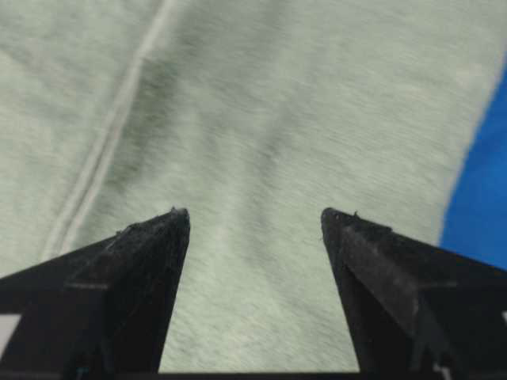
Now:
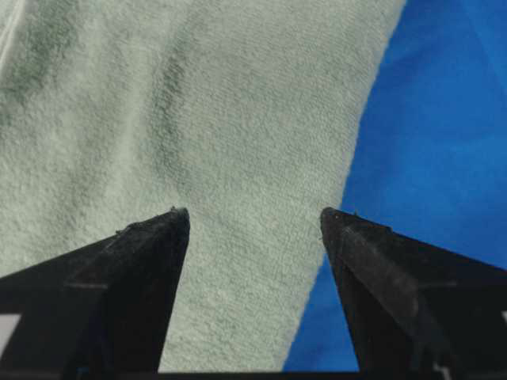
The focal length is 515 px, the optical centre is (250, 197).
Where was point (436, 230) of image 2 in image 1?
out of view
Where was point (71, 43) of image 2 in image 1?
[168, 135]
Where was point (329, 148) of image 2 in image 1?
hidden
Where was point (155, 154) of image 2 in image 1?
[248, 245]
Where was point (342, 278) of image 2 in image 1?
on the gripper
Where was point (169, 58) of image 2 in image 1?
[263, 153]
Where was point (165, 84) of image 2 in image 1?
[258, 178]
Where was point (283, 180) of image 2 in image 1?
hidden
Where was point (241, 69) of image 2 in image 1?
[332, 165]
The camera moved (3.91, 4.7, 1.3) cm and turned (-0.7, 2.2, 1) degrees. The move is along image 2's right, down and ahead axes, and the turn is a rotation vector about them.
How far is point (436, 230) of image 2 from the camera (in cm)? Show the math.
Same point in image 1: out of view, so can't triangulate
Depth by eye ≈ 31.3 cm
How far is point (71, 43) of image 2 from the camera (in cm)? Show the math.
Same point in image 1: (168, 135)
Lens distortion: small
Corrected for the turn = (168, 135) rotated by (0.7, -2.2, -1) degrees = (146, 130)
Disparity in y = 130 - 43 = 87 px
Pixels from centre = 130 - 197 = -67 px
Depth = (focal length * move down - pixels from centre * move ahead) / disparity = (515 * 4.7 - (-67) * 1.3) / 87 = (2420.5 - (-87.1)) / 87 = 2507.6 / 87 = 28.8 cm
